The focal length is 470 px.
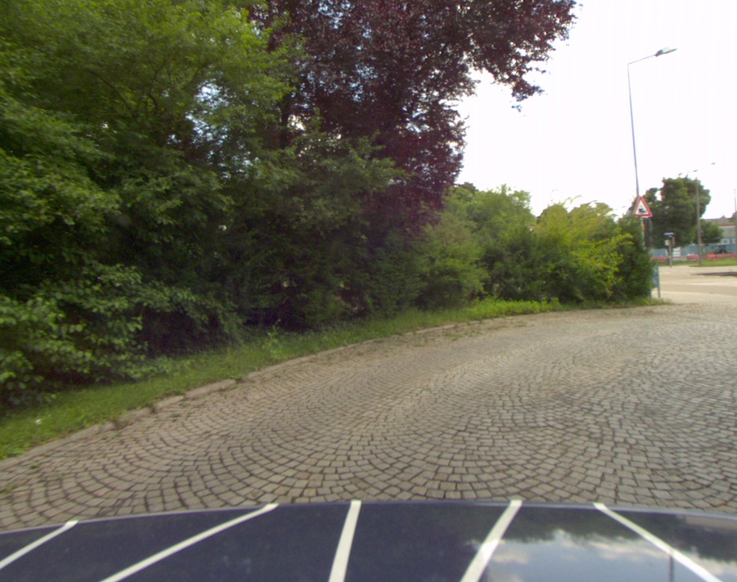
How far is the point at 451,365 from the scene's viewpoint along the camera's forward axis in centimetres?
865

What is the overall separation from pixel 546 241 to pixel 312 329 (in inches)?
364

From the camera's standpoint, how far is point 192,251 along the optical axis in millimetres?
7767

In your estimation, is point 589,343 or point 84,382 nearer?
point 84,382

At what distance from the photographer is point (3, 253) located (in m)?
4.96

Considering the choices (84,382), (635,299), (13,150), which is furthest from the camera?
(635,299)

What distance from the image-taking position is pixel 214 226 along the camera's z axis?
7641mm

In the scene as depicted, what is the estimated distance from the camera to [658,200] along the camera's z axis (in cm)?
6609

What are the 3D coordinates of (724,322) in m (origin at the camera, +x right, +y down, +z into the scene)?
(9.47, 0.81, 12.96)

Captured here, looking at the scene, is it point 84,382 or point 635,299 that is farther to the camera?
point 635,299

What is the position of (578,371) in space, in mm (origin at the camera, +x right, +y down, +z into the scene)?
(3472, 1307, 8056)

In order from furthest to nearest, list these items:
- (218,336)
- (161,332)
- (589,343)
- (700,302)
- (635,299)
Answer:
(700,302) > (635,299) > (589,343) > (218,336) > (161,332)

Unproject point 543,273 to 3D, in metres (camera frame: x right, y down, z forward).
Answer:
(5.52, -0.58, 15.13)

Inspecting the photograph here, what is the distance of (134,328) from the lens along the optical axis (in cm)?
723

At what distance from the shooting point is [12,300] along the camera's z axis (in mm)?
5417

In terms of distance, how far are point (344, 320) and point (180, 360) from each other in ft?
15.7

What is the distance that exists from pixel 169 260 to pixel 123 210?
1243 millimetres

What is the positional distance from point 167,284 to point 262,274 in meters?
2.01

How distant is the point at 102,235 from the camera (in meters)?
5.98

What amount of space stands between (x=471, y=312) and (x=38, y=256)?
443 inches

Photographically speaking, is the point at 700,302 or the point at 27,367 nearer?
the point at 27,367

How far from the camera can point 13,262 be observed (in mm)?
5244

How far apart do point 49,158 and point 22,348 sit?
195 centimetres
